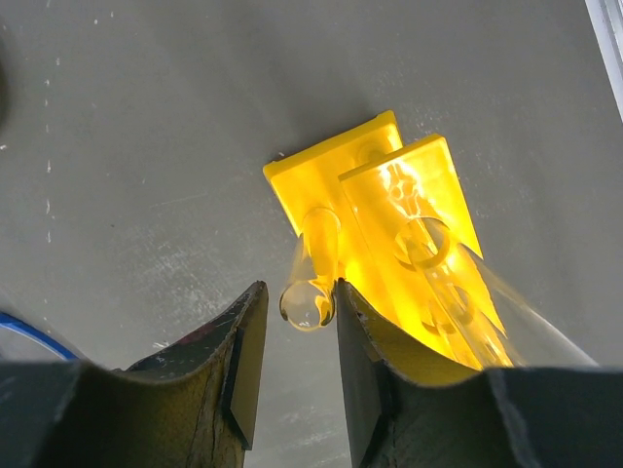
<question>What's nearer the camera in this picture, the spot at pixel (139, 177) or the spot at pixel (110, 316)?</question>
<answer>The spot at pixel (139, 177).</answer>
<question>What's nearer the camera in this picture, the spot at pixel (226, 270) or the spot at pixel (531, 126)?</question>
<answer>The spot at pixel (531, 126).</answer>
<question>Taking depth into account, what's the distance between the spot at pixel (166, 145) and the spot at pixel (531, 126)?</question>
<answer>20.8cm.</answer>
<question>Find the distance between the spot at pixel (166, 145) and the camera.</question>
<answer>22.6cm.</answer>
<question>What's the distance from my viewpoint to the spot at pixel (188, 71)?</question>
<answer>20.9cm.</answer>
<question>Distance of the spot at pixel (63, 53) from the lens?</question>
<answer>20.9cm.</answer>
